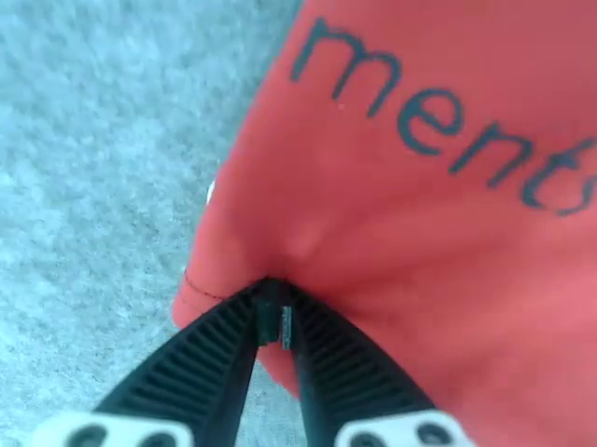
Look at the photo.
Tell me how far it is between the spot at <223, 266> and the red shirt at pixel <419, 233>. ~0.06m
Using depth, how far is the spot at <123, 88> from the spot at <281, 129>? Roughly 0.05m in a straight line.
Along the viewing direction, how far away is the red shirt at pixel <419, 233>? Estimated at 0.12m.
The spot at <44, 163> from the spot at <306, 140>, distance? It's about 0.09m.
